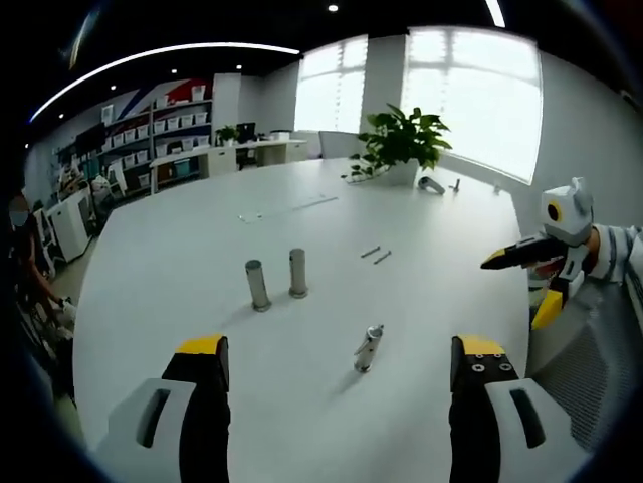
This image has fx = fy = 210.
Of the spot at (495, 219) and the spot at (452, 134), the one farther from the camera is the spot at (452, 134).
When the spot at (459, 158) and the spot at (316, 148) are compared by distance to the camera, the closer is the spot at (459, 158).
Relative to the camera, the spot at (214, 92) sits at a depth of 3.32 meters.
The camera is separated from the spot at (334, 90) by 2.87 meters.
In camera coordinates, the spot at (394, 201) has a depth of 0.65 meters.
As the crow flies, the spot at (459, 158) to the spot at (495, 219) is 1.72 meters.
The distance separating the spot at (452, 134) and the spot at (214, 92) is roughly 4.91 meters.
From the spot at (316, 148) to the spot at (334, 90) it is 1.14 meters.
